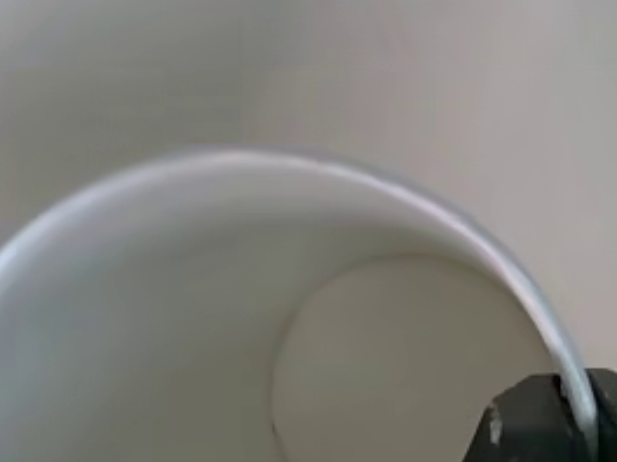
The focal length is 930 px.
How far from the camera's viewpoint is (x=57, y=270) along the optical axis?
0.317 ft

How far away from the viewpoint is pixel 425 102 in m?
0.222

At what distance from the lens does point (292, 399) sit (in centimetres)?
16.2

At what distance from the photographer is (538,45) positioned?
0.706 feet

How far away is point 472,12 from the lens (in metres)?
0.222

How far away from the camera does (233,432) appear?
0.151 metres

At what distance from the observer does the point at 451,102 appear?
22.0 centimetres

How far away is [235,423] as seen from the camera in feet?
0.495

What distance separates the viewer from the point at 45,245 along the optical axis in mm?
93
